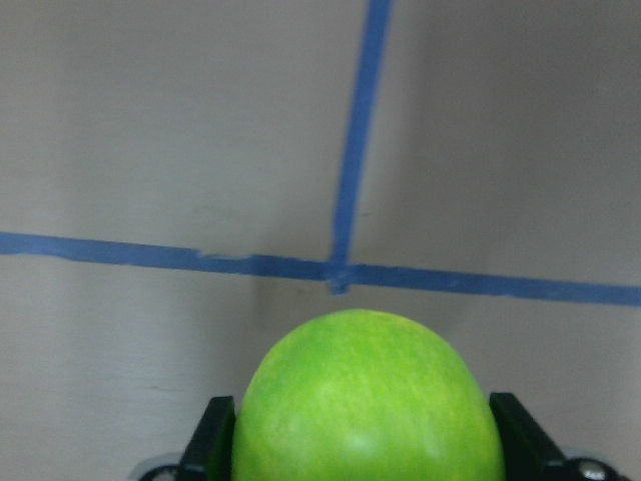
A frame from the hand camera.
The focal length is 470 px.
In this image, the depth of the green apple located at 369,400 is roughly 5.3 inches.
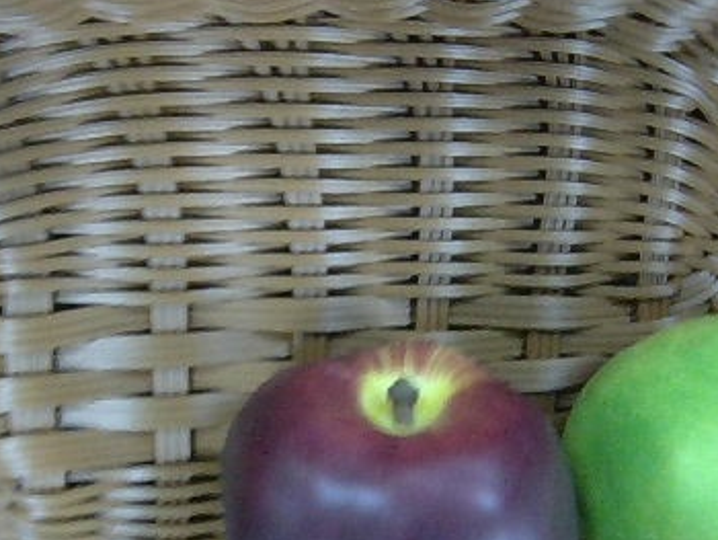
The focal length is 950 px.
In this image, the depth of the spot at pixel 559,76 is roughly 9.3 inches.
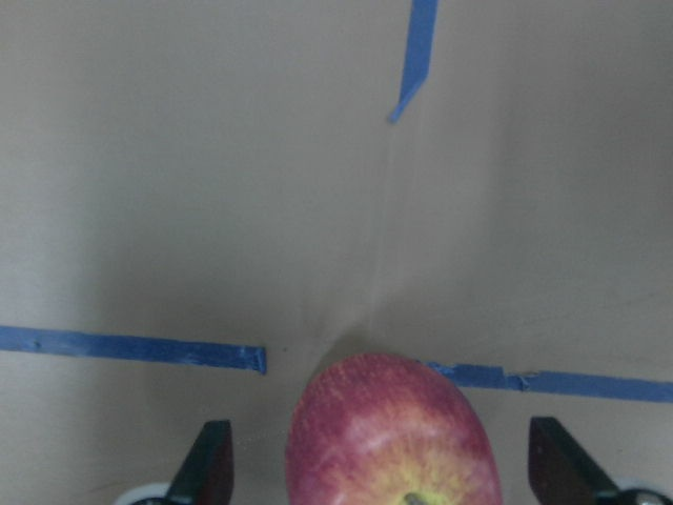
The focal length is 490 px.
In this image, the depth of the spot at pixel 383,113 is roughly 7.1 inches.
